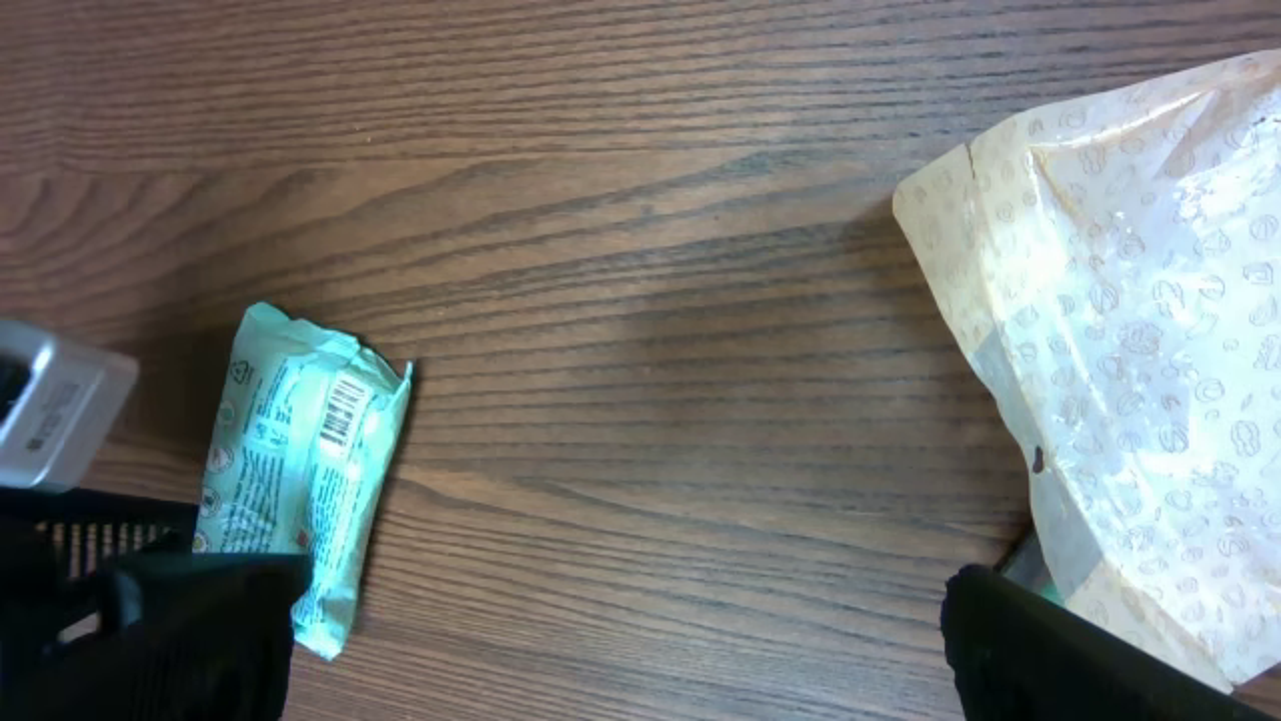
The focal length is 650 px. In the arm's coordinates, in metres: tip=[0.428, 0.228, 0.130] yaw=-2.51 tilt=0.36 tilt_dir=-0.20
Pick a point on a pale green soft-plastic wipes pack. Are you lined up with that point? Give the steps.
Pale green soft-plastic wipes pack: at (313, 391)
Going straight down, the gripper lands at: (734, 398)
Error right in the image ~ -0.166 m
Error up in the image ~ -0.005 m
Image right, in the arm's axes = (cos(yaw), sin(yaw)) = (cos(-2.51), sin(-2.51)) = (-0.807, -0.590)
Image up, in the arm's axes = (-sin(yaw), cos(yaw)) = (0.590, -0.807)
Move = error right * image right + error up * image up = -0.166 * (-0.807, -0.590) + (-0.005) * (0.590, -0.807) = (0.131, 0.102) m
Goal = tip + move = (0.428, 0.228) + (0.131, 0.102) = (0.559, 0.330) m
Distance to move = sqrt(0.131**2 + 0.102**2) = 0.166 m
Lined up (within 0.02 m)? 0.166 >= 0.02, so no
